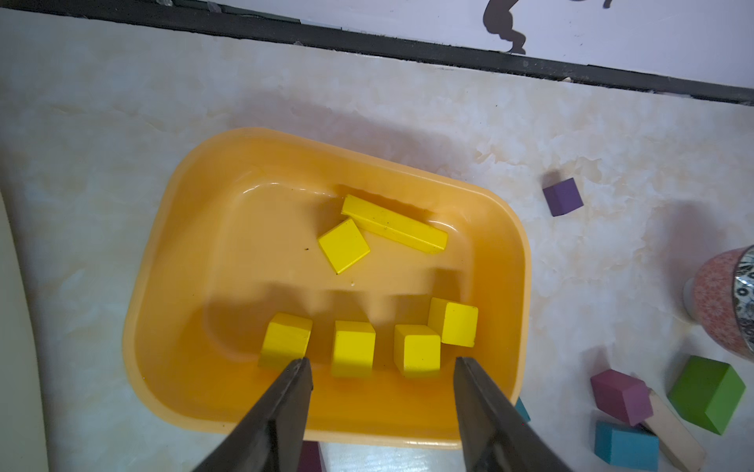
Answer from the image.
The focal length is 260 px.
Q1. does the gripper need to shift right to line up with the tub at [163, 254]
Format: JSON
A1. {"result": false}

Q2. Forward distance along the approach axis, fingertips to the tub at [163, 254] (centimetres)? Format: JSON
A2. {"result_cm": 6.5}

